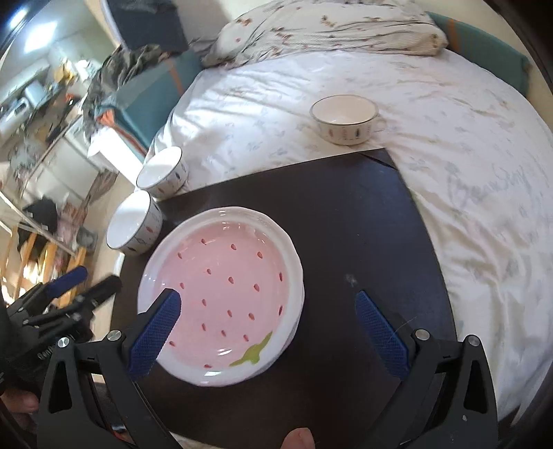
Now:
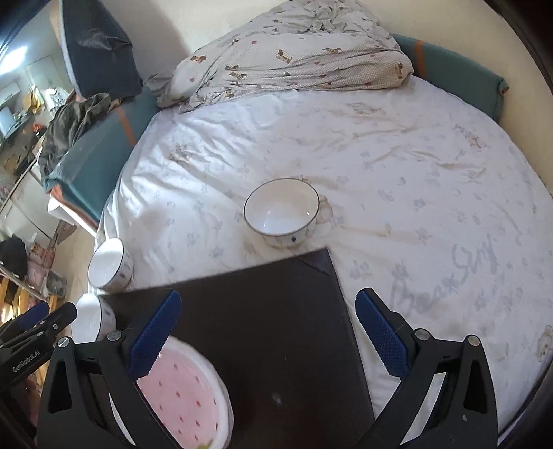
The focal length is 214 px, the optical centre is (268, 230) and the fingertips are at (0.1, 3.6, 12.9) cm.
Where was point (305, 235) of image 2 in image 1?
[366, 134]
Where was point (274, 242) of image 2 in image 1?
[338, 139]
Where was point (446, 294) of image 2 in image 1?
[494, 192]
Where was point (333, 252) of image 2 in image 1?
[391, 151]
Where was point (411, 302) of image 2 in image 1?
[466, 193]
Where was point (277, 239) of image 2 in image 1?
[343, 130]
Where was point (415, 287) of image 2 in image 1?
[467, 181]
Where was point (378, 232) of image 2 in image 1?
[429, 139]
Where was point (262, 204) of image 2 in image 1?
[326, 108]
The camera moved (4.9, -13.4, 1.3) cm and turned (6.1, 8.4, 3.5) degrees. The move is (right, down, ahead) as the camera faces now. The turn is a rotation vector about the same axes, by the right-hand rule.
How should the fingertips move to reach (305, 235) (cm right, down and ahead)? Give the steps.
Match in image 1: (366, 134)
Lens distortion: too large to triangulate
Estimated depth ≈ 29.8 cm
Right of the camera = (x − centre x) × depth / focal length = (305 − 268) × 29.8 / 214 = 5.2 cm
Down from the camera = (y − centre y) × depth / focal length = (235 − 230) × 29.8 / 214 = 0.7 cm
Offset = (right, down, depth) − fingertips = (5.2, 0.7, 29.8) − (0.1, 3.6, 12.9) = (5.1, -2.9, 16.9) cm
Would the fingertips close on that exact spot? no
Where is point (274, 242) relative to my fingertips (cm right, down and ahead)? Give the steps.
Match in image 1: (338, 139)
Lens distortion: too large to triangulate
Estimated depth ≈ 30.8 cm
Right of the camera ≈ 1.0 cm
Down from the camera ≈ 1.8 cm
Offset = (right, down, depth) − fingertips = (1.0, 1.8, 30.8) − (0.1, 3.6, 12.9) = (0.9, -1.8, 17.9) cm
Would the fingertips close on that exact spot? no
